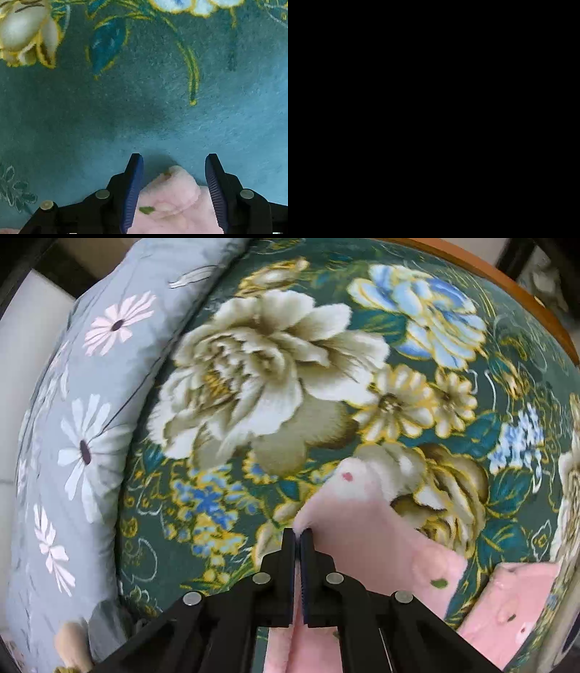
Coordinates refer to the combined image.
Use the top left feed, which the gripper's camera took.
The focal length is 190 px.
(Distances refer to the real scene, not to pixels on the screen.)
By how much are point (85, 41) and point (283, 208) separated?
0.194 metres

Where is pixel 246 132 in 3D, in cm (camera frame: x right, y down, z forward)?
(10.5, 1.7, 17.6)

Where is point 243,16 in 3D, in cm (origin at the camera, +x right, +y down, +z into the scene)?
(10.2, -10.7, 16.0)

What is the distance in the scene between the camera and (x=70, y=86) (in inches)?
6.71

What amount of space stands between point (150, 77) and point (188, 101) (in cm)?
4.1

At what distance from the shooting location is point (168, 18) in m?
0.162

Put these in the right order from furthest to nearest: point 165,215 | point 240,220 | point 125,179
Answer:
point 165,215 → point 125,179 → point 240,220

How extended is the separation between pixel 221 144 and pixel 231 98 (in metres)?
0.048

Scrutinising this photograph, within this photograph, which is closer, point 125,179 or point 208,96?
point 125,179

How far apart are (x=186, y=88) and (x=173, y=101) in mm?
17

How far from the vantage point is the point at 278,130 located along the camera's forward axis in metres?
0.176

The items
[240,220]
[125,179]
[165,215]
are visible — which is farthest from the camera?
[165,215]

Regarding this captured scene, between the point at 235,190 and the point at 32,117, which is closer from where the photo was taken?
the point at 235,190

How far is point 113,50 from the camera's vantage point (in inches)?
6.56

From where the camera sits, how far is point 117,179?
0.311 feet

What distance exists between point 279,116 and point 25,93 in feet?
0.908

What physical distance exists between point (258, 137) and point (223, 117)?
50 millimetres

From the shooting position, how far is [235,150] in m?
0.178

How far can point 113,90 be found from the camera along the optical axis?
0.171m

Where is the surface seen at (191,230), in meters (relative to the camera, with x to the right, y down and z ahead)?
(0.041, 0.107, 0.151)

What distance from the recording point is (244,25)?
0.528 ft

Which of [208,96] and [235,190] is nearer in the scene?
[235,190]

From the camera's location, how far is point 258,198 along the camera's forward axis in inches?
2.60
